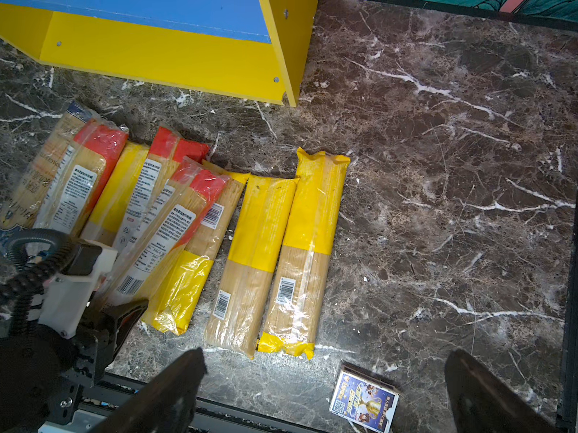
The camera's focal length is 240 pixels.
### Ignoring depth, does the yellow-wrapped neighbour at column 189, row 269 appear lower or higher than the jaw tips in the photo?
In the photo, the yellow-wrapped neighbour at column 189, row 269 appears higher than the jaw tips.

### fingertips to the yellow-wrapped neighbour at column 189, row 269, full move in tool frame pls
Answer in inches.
It's 8.6 in to the left, 5.9 in down and 10.0 in forward in the gripper's frame.

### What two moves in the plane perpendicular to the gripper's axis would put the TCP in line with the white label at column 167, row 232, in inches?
To line the gripper up with the white label at column 167, row 232 in its own frame, it should move 9.3 in to the left and 3.5 in down.

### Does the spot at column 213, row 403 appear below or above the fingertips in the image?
In the image, the spot at column 213, row 403 is below the fingertips.

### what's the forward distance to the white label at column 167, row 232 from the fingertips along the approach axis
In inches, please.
The white label at column 167, row 232 is 10.1 in ahead.

